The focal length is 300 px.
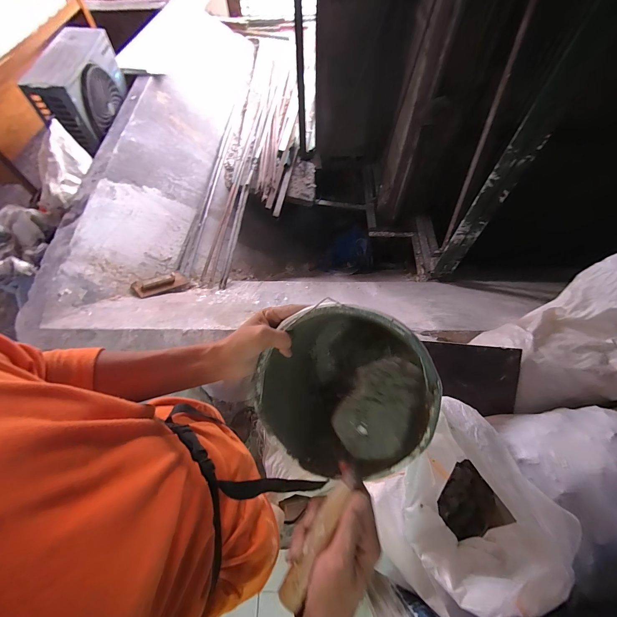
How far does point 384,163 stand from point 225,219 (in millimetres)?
1215

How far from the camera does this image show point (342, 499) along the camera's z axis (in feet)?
1.032

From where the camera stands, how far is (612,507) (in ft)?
1.920

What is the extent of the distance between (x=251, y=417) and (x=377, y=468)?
1060 millimetres

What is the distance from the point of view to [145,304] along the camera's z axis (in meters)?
1.336

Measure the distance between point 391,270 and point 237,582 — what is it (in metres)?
2.415

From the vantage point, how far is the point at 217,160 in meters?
2.103

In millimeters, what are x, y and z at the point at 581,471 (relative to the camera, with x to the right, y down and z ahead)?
(563, 337, 610)

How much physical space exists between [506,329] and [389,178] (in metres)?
1.628

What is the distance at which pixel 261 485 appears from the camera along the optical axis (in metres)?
0.429

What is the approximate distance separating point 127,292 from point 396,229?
1.831m

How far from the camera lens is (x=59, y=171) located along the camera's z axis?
1424 mm

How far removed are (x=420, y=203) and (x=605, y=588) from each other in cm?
199.5

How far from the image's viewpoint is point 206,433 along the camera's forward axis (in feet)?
1.527

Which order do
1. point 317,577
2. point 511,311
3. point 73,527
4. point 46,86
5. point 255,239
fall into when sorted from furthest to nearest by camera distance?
point 255,239 → point 46,86 → point 511,311 → point 317,577 → point 73,527

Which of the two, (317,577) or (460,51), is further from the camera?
(460,51)

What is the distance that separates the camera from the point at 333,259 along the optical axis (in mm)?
2608

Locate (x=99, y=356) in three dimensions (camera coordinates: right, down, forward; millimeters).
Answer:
(-269, 62, 381)

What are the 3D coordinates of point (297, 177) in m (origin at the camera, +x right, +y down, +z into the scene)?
(-0.088, -1.039, 2.349)

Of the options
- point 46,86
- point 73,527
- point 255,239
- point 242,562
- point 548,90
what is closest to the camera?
point 73,527

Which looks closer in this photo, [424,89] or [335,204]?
[424,89]

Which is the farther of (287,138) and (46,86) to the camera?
(287,138)

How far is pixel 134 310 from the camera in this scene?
128.7 centimetres
